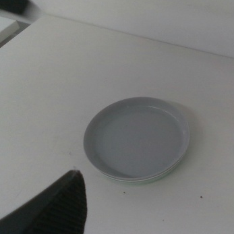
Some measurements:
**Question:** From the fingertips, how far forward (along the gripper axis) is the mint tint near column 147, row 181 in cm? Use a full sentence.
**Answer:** For the fingertips to be even with the mint tint near column 147, row 181, the arm must advance 32.7 cm.

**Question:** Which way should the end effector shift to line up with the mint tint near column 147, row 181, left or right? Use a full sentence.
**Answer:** The mint tint near column 147, row 181 lies to the gripper's left.

